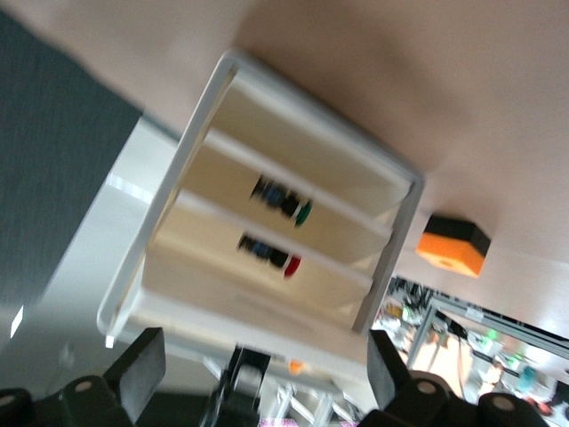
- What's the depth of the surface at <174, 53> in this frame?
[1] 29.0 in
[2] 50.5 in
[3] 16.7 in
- 3
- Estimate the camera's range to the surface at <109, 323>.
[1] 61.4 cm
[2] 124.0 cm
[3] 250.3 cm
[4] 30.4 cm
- 4
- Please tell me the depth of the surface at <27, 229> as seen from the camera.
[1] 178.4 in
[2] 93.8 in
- 2
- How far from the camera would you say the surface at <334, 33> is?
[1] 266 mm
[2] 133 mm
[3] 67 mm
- 1
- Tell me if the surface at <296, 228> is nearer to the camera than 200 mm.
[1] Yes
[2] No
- 2
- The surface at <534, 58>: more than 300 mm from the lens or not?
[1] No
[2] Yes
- 1
